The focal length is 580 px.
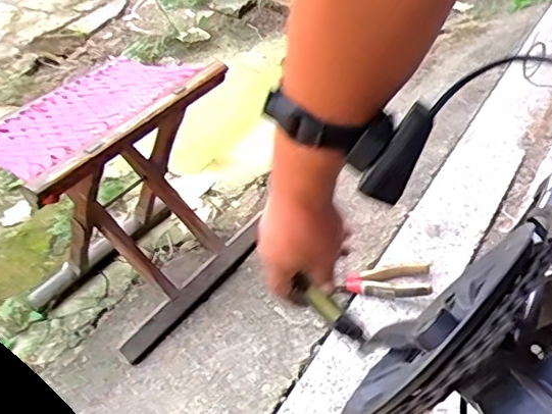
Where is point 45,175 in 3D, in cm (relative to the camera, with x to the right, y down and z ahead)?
(-25.1, -3.4, 63.0)

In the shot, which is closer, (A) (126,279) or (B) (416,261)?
(B) (416,261)

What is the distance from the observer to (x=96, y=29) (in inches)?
64.39

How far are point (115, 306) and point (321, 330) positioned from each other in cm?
32.7

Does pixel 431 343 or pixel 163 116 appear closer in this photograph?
pixel 431 343

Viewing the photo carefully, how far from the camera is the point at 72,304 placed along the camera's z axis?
0.908 meters

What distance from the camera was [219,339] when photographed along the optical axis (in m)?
0.774

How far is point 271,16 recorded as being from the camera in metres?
1.648

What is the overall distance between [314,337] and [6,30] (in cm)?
142.5

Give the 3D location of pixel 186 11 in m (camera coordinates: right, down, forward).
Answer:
(-0.255, -0.556, 1.639)

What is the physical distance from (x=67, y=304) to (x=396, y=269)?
512 mm

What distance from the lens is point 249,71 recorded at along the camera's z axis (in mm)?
1477

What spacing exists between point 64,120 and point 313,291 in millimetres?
426

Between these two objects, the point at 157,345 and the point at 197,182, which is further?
the point at 197,182

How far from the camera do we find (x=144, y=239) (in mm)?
1009

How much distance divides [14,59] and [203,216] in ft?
2.857

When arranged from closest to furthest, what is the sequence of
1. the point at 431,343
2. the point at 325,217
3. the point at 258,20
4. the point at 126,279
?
the point at 431,343, the point at 325,217, the point at 126,279, the point at 258,20

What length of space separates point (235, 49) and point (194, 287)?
3.021 feet

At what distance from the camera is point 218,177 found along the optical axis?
1.098 metres

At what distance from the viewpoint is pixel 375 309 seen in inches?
29.93

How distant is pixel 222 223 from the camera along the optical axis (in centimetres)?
100.4

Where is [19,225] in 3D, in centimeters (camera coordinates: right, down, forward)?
(-46.9, 3.5, 105.9)

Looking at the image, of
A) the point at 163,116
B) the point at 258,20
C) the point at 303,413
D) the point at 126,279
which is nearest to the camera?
the point at 303,413
